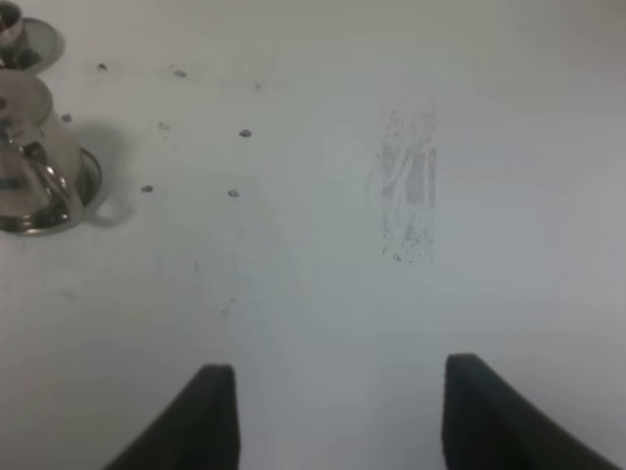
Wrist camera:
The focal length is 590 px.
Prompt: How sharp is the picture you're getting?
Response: Somewhat blurry and soft

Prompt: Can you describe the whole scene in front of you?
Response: I see a pale, mostly empty surface with some dark marks and a grey smudged patch on it. Shiny metal items, including a pot-like vessel, are cut off at the left edge. Two dark gripper fingers reach in from the bottom.

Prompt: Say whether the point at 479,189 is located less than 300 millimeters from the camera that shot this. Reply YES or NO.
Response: NO.

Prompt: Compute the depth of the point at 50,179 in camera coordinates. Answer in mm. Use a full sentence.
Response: The camera sees the point at 50,179 at a depth of 423 millimeters.

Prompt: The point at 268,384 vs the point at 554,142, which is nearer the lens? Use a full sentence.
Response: Comparing the point at 268,384 and the point at 554,142, the smaller distance from the camera belongs to the point at 268,384.

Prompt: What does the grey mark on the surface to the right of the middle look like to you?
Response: It looks like a patchy, speckled grey smudge with lighter streaks through it.

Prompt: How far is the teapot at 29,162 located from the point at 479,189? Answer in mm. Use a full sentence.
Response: As the crow flies, the teapot at 29,162 to the point at 479,189 is 333 millimeters.

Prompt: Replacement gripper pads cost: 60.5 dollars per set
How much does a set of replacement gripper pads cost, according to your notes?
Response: A set of replacement gripper pads costs 60.5 dollars.

